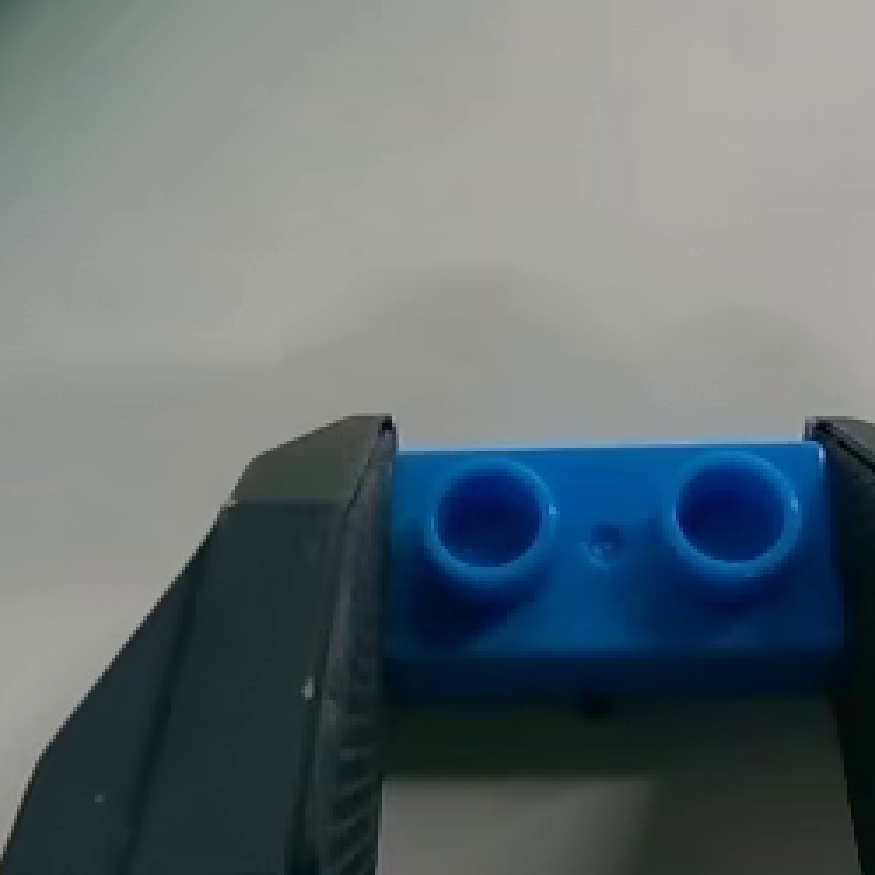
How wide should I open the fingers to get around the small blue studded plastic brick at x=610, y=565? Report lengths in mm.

approximately 17 mm

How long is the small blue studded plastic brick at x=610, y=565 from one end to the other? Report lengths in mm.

approximately 32 mm

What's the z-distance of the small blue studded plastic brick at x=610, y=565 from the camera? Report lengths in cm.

approximately 9.4 cm

